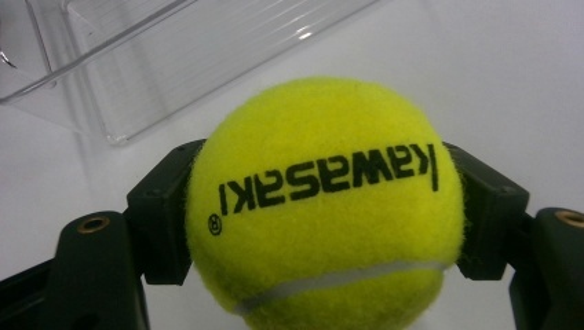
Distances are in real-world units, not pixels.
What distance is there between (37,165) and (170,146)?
106mm

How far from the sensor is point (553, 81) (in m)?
0.176

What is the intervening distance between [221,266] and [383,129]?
0.146ft

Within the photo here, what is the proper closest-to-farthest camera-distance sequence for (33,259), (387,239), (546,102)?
(387,239)
(546,102)
(33,259)

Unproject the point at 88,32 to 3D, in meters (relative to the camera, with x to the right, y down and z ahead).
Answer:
(-0.164, -0.107, 0.240)

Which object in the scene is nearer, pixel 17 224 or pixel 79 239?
pixel 79 239

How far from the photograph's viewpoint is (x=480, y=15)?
19.3cm

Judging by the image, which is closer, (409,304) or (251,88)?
(409,304)

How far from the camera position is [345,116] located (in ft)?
0.207

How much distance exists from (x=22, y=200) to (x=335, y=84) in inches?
10.01

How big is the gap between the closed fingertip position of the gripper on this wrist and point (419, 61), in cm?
13.1

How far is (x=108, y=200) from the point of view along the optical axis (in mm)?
203

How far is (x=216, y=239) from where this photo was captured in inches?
2.49

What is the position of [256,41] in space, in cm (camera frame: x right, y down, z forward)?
(-2.5, -8.8, 21.4)

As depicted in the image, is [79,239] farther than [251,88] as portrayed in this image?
No

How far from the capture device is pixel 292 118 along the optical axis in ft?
0.209

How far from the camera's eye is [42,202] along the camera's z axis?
0.212 meters

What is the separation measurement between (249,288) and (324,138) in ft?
0.112

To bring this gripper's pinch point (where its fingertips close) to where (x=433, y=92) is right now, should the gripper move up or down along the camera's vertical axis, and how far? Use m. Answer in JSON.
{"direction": "up", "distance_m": 0.052}

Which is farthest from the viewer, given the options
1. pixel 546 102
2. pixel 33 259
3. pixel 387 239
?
pixel 33 259

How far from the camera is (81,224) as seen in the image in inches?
2.71

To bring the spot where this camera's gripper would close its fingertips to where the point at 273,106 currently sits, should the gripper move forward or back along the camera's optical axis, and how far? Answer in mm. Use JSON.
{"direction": "back", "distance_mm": 45}

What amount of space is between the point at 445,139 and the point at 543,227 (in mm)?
124

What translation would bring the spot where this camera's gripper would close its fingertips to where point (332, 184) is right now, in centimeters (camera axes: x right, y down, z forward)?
(-0.1, -0.3, -5.4)

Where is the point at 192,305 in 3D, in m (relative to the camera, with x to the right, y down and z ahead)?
(-0.059, 0.085, 0.178)

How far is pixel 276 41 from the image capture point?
0.694ft
